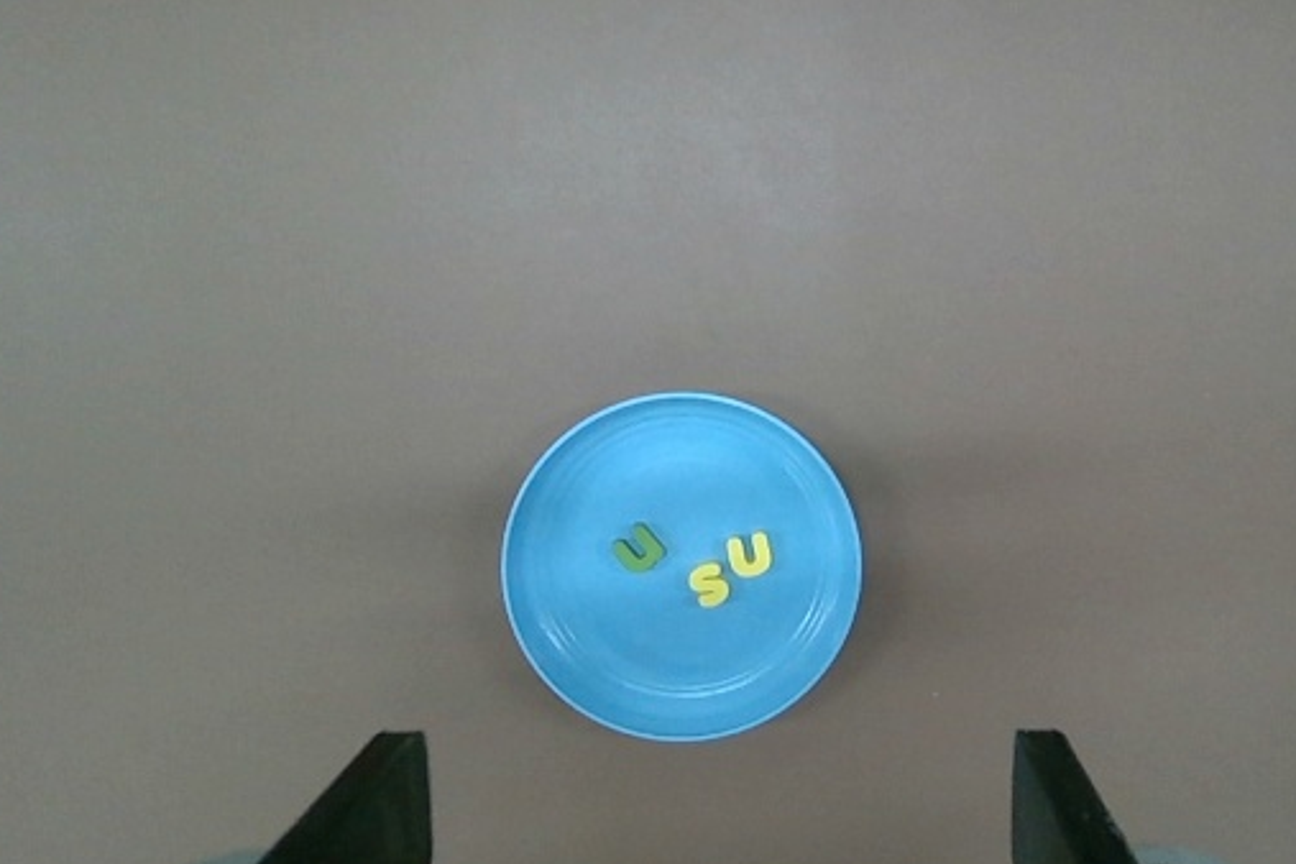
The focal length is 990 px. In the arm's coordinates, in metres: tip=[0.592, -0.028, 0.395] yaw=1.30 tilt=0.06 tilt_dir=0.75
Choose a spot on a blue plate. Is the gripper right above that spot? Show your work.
Blue plate: pixel (683, 681)
Where the gripper would land: (730, 407)
Gap right in the image ≈ -0.032 m
Gap up in the image ≈ -0.161 m
Image right, in the arm's axes = (cos(yaw), sin(yaw)) = (cos(1.30), sin(1.30)) = (0.267, 0.964)
Image up, in the arm's axes = (-sin(yaw), cos(yaw)) = (-0.964, 0.267)
Move = gap right × image right + gap up × image up = -0.032 × (0.267, 0.964) + (-0.161) × (-0.964, 0.267) = (0.147, -0.074) m
Target = tip + move = (0.592, -0.028) + (0.147, -0.074) = (0.739, -0.102) m
Distance to move = √(0.147² + (-0.074)²) = 0.165 m
Lined up (within 0.02 m)? 0.165 ≥ 0.02, so no
